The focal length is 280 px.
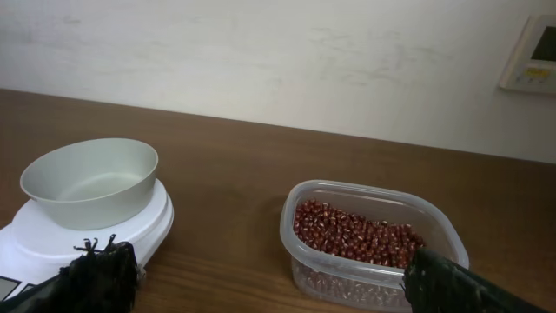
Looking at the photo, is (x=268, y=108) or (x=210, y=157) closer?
(x=210, y=157)

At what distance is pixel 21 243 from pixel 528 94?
0.791 m

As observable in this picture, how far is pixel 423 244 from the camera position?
291 mm

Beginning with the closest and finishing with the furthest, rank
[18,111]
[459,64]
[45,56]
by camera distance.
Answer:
[459,64] → [18,111] → [45,56]

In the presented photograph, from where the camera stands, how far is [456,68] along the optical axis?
530 mm

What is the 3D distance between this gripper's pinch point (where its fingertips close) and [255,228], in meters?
0.262

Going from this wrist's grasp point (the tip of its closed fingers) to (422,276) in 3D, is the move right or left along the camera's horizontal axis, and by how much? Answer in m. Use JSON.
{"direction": "right", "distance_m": 0.046}

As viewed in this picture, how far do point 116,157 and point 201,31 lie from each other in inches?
13.46

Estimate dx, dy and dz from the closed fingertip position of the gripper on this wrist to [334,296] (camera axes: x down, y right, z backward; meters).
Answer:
(0.095, 0.055, -0.164)

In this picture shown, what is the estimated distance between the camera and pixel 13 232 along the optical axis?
10.50 inches

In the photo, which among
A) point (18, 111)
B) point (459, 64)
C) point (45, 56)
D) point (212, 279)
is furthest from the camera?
point (45, 56)

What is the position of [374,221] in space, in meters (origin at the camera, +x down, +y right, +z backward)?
(0.073, 0.112, -0.317)

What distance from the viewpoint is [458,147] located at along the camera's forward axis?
0.599 m

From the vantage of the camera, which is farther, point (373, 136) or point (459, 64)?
point (373, 136)

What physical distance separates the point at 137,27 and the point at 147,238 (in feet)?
1.584

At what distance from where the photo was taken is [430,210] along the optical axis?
28.9cm

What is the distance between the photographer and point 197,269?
0.953 feet

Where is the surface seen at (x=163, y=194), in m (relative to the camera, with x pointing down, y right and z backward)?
(0.045, -0.131, -0.329)

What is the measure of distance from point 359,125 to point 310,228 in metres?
0.383

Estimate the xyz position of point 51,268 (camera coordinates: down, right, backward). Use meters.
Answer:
(0.099, -0.198, -0.247)

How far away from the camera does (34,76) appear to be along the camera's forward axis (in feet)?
2.187

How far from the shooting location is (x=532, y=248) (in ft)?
1.176

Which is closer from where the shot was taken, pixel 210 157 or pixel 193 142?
pixel 210 157

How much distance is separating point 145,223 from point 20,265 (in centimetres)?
10.6

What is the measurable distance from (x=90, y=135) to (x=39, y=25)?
30.8cm

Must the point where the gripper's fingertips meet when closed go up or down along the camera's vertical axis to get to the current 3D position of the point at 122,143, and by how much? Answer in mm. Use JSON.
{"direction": "up", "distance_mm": 49}

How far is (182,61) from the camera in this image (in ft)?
1.965
